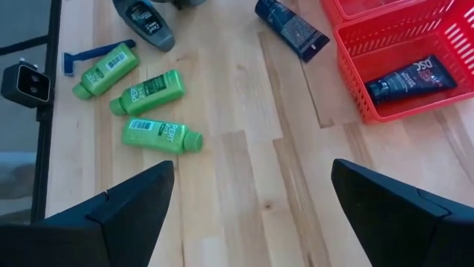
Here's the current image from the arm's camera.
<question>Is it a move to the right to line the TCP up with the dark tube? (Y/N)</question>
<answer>Y</answer>
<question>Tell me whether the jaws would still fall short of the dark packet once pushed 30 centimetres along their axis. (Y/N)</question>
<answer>N</answer>
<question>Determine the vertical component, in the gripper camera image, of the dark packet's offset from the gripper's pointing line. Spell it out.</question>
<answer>Two centimetres up</answer>
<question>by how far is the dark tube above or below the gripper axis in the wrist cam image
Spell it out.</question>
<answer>Seven centimetres up</answer>
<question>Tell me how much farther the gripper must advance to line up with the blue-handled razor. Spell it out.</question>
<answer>Twenty-nine centimetres</answer>
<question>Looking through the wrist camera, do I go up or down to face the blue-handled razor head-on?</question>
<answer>Up</answer>
